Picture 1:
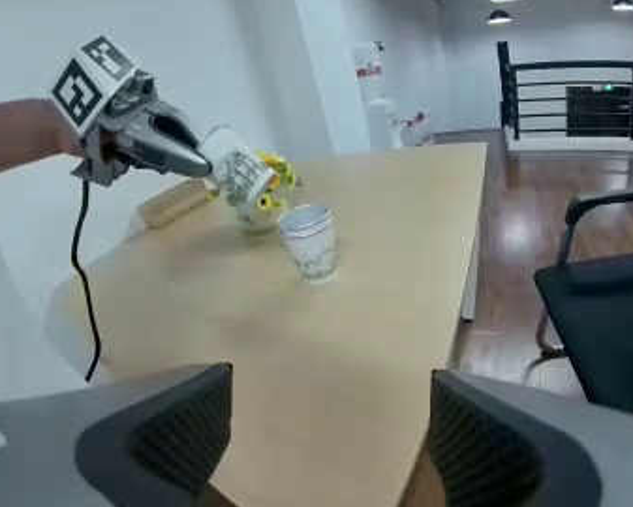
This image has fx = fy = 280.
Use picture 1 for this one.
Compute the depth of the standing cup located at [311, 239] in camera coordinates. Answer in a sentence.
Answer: In camera coordinates, the standing cup located at [311, 239] has a depth of 0.37 m.
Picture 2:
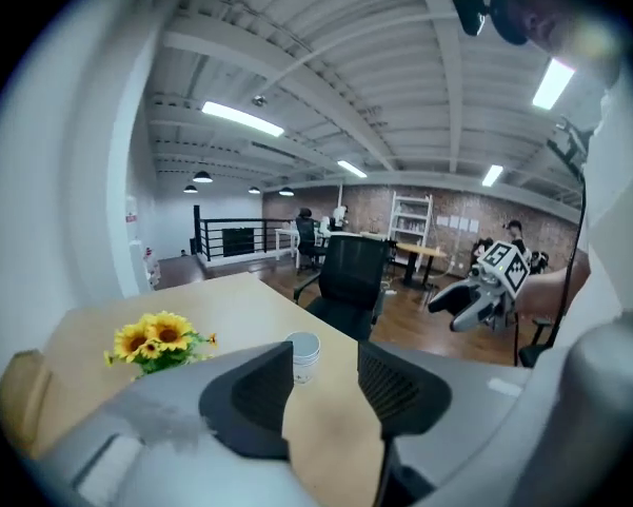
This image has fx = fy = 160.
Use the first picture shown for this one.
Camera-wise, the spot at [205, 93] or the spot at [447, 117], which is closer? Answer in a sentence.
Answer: Comparing the spot at [205, 93] and the spot at [447, 117], the smaller distance from the camera belongs to the spot at [205, 93].
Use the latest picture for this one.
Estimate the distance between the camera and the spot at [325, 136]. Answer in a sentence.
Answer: From the look of it, the spot at [325, 136] is 2.95 m from the camera.
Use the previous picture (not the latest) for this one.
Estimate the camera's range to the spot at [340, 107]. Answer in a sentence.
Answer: The estimated depth of the spot at [340, 107] from the camera is 1.45 m.
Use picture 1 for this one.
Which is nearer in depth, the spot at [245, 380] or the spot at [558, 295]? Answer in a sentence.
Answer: Measured from the camera, the closer of the spot at [245, 380] and the spot at [558, 295] is the spot at [245, 380].
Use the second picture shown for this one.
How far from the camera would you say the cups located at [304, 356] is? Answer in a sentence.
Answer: The camera depth at the cups located at [304, 356] is 0.26 m.
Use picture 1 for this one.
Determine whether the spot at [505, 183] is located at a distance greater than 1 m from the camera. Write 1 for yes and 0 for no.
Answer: 1
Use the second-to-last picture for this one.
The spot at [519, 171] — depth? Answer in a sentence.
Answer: Measured from the camera, the spot at [519, 171] is 2.23 m away.
